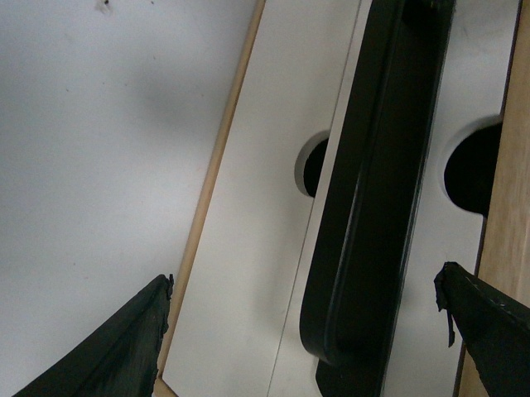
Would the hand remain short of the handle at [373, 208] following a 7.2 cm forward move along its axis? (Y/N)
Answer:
N
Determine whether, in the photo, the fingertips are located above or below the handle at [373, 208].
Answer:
below
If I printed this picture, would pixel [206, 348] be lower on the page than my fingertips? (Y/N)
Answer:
Y
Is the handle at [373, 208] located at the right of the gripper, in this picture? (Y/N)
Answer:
Y
